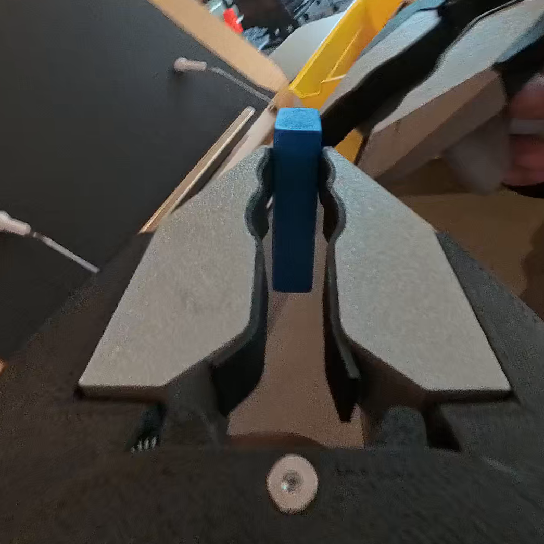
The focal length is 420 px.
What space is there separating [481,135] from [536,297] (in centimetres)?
12.5

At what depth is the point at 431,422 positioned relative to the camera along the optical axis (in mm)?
67

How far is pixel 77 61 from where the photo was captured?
30.1 centimetres

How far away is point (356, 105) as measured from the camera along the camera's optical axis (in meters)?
0.168

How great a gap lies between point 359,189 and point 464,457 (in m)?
0.066

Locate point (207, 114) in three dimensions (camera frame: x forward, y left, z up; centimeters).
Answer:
(33.7, 5.3, 13.7)

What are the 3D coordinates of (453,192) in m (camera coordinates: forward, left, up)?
(0.308, -0.141, 0.065)

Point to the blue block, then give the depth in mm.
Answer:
(295, 200), 134 mm

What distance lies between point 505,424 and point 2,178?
0.956 ft

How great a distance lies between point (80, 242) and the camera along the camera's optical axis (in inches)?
10.61

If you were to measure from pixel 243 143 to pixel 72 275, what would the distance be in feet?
0.500

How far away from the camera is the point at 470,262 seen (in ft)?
0.282

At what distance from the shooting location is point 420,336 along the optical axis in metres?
0.074

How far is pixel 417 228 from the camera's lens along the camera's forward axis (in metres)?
0.094

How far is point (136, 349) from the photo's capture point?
0.075 meters
